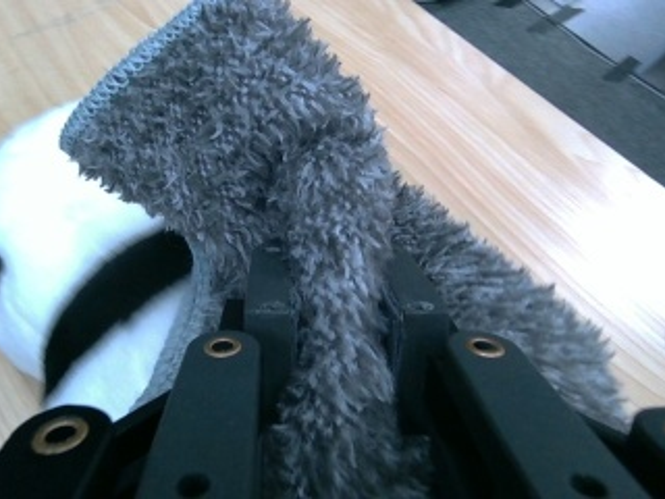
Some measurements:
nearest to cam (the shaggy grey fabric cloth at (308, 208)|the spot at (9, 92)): The shaggy grey fabric cloth at (308, 208)
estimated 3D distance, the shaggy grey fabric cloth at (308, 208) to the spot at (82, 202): 5 inches
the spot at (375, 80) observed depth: 14 inches
